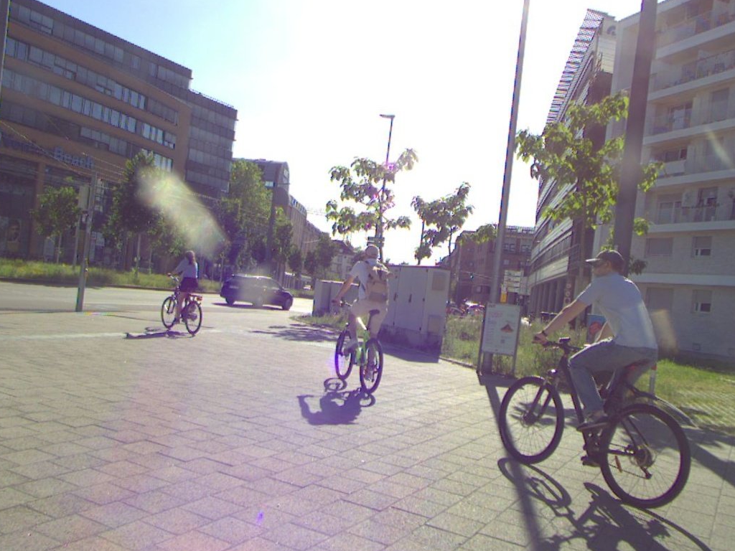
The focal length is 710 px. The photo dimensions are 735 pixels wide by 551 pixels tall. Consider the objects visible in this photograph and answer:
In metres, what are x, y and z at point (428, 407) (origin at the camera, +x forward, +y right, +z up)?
(8.41, 0.72, -1.51)

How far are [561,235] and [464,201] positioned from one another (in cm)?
3135

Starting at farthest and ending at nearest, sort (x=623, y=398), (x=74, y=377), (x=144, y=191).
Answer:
(x=144, y=191)
(x=74, y=377)
(x=623, y=398)

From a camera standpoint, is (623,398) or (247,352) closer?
(623,398)

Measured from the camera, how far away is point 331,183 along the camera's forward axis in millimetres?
23979

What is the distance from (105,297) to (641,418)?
2375 centimetres

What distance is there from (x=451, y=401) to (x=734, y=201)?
36.8m

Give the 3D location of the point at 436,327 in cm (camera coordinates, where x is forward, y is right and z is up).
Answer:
(1646, 157, -117)

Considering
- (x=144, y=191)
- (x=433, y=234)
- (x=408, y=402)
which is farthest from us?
(x=144, y=191)

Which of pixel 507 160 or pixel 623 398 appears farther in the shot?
pixel 507 160

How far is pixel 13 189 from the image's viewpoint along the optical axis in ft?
241

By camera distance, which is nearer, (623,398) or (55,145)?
(623,398)

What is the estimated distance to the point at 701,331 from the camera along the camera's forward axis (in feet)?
137

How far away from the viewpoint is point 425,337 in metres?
16.5

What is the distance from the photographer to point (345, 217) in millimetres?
24585

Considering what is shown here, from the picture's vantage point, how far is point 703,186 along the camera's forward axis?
139 ft

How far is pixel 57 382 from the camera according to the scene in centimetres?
742

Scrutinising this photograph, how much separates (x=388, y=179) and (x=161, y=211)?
16594 millimetres

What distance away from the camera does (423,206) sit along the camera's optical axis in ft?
109

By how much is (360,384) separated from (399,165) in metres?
15.9

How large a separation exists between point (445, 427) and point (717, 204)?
1538 inches

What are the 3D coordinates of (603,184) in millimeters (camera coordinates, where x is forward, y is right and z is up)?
(14725, 4789, 1785)

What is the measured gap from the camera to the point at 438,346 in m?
16.6
